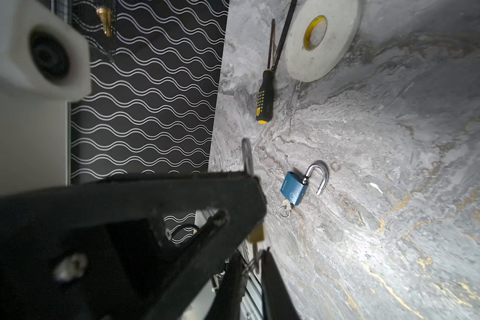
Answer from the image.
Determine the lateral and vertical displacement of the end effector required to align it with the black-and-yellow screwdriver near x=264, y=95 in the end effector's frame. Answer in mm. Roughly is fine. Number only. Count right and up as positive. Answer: (+27, +33)
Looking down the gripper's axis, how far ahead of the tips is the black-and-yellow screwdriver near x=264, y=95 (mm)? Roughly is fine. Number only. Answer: 282
